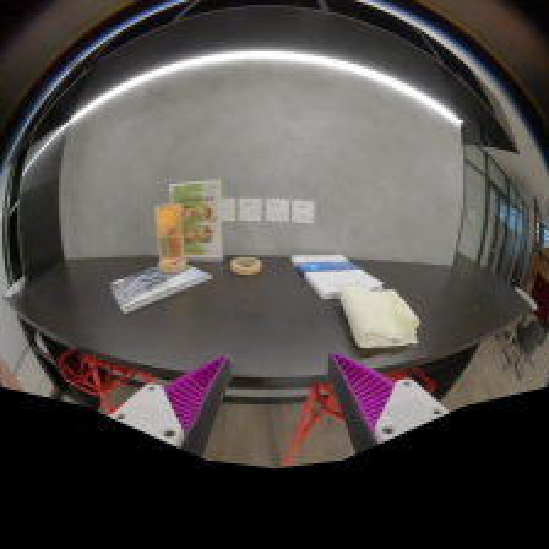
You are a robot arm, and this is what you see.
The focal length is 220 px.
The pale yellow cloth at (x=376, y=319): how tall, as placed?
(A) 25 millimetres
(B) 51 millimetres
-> B
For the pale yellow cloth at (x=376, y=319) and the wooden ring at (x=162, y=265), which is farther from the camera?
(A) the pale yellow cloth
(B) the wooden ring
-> B
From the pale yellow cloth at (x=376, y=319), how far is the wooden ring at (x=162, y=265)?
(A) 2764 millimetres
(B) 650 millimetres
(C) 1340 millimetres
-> B
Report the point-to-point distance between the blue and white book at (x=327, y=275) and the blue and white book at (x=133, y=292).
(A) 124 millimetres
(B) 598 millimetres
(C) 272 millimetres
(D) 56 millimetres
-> B
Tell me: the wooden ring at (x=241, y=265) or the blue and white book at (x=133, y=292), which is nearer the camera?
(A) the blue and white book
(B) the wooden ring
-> A
